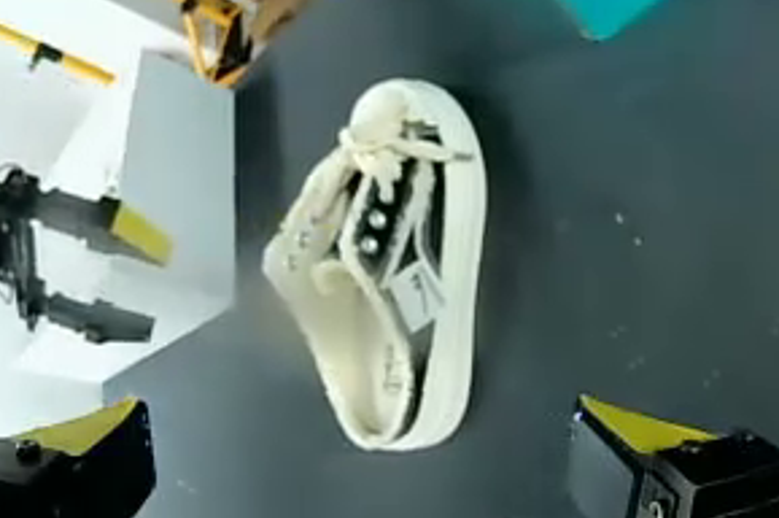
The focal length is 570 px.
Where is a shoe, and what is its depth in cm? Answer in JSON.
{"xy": [376, 246], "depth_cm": 32.5}
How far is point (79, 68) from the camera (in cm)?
145.8
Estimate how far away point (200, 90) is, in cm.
66.2
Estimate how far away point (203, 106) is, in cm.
65.2
